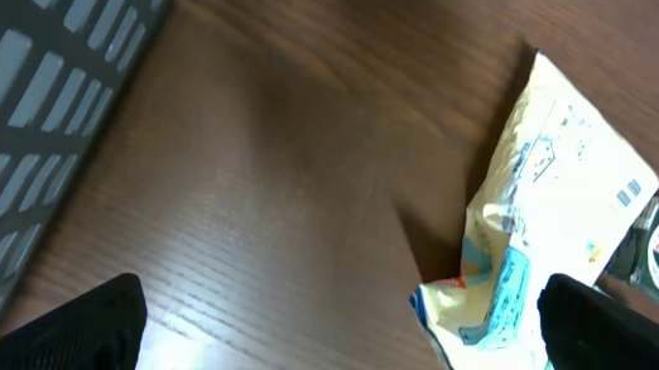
Question: Current distance from fingertips to the yellow-white pouch, in cm? Digits only.
Answer: 21.0

